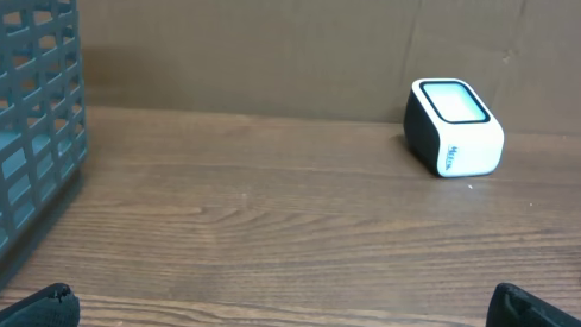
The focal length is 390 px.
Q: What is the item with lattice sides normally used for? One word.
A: Storage
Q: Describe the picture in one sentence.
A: A boxy white and black device sits on a wood-grain surface in front of a brown wall, with part of a blue-grey lattice basket at the left and dark gripper tips at the bottom corners.
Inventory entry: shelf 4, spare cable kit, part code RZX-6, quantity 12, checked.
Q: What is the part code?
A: RZX-6
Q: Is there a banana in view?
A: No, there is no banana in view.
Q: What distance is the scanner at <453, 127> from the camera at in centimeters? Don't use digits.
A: forty-seven centimetres
